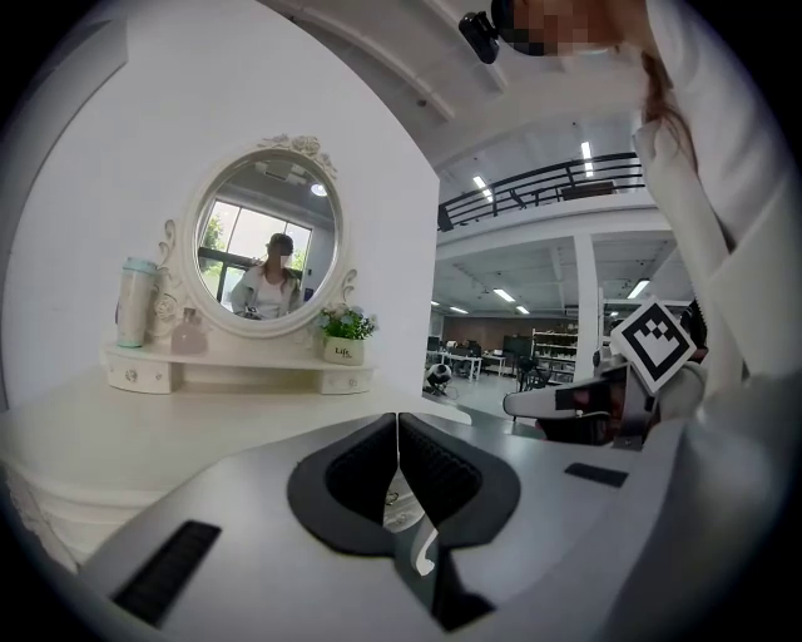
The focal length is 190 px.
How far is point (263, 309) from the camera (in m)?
0.485
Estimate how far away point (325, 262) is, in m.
0.618
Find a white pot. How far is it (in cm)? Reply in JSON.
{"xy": [341, 351], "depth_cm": 52.5}
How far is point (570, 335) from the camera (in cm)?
401.0
